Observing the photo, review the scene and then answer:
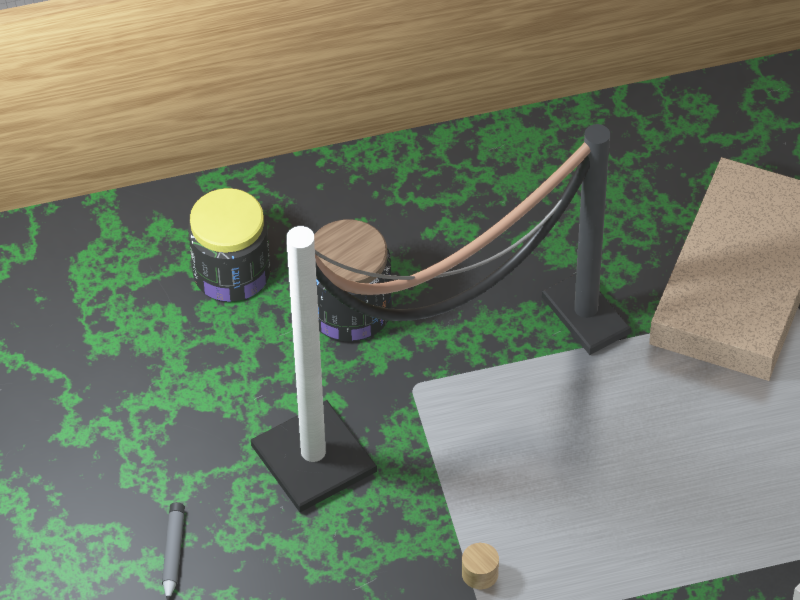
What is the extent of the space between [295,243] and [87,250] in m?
0.531

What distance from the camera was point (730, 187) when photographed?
3.306 m

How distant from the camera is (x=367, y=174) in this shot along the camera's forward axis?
3377 mm

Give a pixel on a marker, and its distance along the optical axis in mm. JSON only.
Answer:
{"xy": [173, 548], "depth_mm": 3071}

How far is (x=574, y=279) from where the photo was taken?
10.723 ft

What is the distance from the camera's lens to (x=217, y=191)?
323.6 cm

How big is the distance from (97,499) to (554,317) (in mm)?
528

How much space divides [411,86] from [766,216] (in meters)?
0.416

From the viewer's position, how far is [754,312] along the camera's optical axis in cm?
320.5

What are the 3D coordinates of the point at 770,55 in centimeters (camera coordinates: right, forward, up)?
(42.3, 347.5, 27.9)

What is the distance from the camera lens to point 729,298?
3.216 m

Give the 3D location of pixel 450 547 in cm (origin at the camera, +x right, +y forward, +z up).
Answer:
(5.1, 308.6, -25.1)

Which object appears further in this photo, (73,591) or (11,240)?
(11,240)

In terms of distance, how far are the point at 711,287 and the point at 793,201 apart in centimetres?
15.0

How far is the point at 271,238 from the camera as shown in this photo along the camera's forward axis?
3.325m

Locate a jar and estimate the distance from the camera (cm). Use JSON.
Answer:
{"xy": [356, 253], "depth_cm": 317.5}

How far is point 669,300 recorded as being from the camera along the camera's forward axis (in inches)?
126.59

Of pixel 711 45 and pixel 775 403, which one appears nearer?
pixel 775 403
